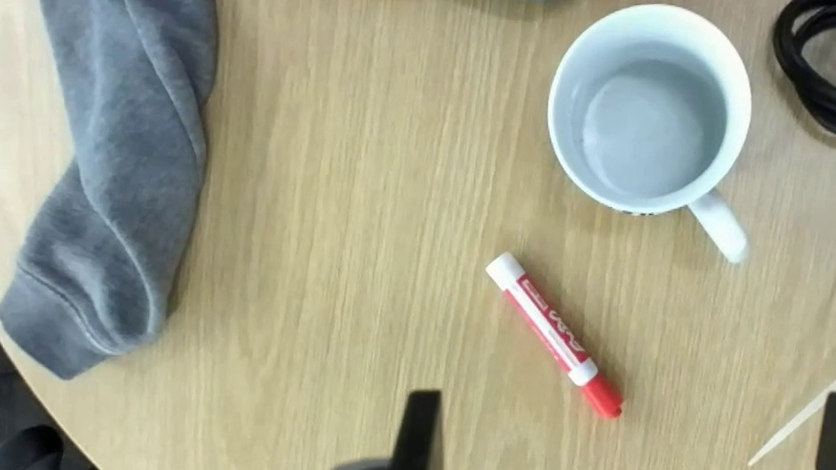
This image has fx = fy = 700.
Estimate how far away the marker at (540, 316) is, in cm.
42.4
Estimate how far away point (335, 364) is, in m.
0.48
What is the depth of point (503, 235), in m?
0.44
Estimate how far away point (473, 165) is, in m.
0.44
